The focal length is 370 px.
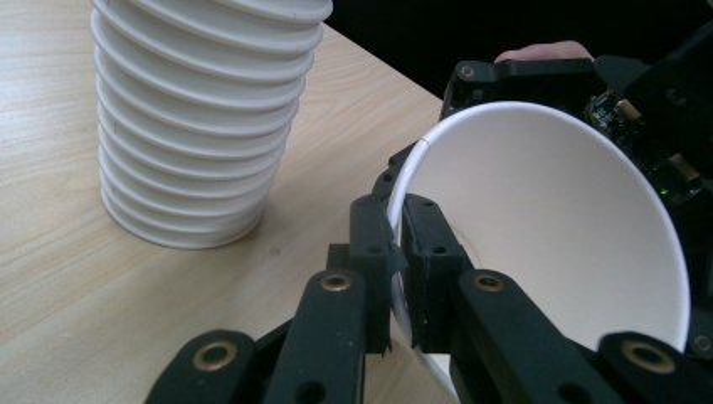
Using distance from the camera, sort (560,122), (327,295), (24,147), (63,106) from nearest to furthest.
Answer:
(327,295), (560,122), (24,147), (63,106)

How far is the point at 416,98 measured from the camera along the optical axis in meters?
0.484

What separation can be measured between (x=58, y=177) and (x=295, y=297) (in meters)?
0.139

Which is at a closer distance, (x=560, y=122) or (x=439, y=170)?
(x=560, y=122)

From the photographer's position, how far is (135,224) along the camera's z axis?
0.180 m

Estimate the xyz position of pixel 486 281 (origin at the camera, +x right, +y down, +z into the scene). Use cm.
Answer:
(2.6, 1.6, 7.2)

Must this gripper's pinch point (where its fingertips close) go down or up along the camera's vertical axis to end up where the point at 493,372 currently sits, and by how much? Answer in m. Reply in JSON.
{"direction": "down", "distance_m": 0.019}

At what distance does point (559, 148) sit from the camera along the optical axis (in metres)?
0.133

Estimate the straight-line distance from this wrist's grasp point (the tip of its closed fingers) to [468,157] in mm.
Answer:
55

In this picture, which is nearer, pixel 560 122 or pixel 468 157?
pixel 560 122

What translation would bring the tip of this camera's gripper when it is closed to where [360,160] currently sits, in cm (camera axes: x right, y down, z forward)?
(-0.6, -4.4, 20.8)

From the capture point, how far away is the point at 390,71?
0.518 metres

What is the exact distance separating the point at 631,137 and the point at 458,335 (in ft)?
0.368

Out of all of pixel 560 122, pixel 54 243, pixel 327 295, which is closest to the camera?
pixel 327 295

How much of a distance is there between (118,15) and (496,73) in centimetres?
14.3

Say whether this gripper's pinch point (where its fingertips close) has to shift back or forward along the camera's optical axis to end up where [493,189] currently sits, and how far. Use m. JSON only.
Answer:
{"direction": "forward", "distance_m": 0.052}

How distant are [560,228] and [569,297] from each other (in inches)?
1.15

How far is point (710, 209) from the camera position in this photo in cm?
12.5

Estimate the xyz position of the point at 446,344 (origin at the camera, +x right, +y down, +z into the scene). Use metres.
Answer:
(0.020, 0.031, 0.080)

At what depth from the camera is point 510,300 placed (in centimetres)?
6.5

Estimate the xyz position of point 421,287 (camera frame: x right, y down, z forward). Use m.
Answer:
(0.014, 0.018, 0.079)

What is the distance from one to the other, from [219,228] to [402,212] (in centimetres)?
12.7

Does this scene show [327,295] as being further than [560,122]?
No

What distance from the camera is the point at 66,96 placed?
232 millimetres

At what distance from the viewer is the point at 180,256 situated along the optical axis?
0.615 ft

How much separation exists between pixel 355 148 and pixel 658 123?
23.3 centimetres

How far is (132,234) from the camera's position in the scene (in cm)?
18.5
